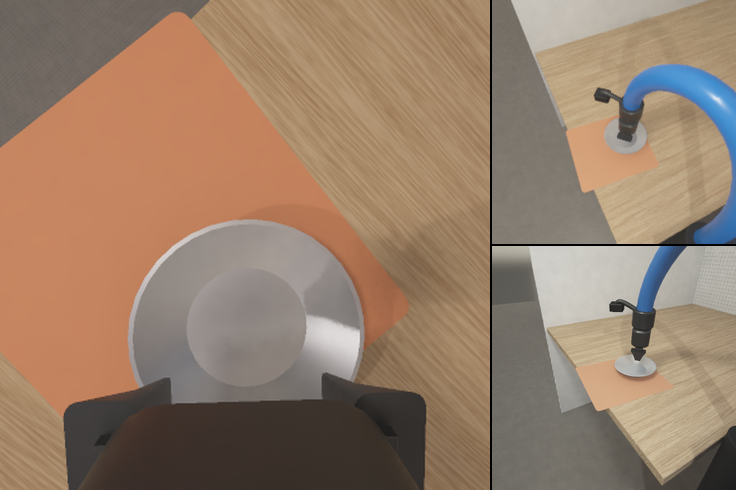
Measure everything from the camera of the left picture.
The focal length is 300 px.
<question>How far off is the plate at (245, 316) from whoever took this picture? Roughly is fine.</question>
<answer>21 cm.</answer>
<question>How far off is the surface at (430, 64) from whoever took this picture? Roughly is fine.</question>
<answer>22 cm.</answer>
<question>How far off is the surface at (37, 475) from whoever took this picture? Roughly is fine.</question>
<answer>22 cm.</answer>
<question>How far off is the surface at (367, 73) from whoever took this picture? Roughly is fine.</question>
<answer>21 cm.</answer>
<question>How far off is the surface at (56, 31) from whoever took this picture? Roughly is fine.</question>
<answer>84 cm.</answer>
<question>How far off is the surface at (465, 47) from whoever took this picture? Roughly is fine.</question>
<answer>22 cm.</answer>
